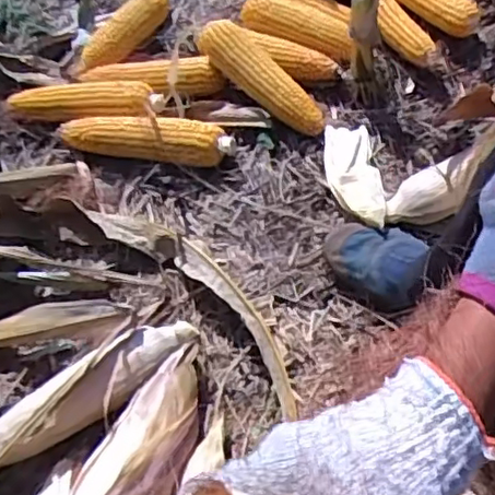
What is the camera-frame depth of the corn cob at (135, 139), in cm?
91.5
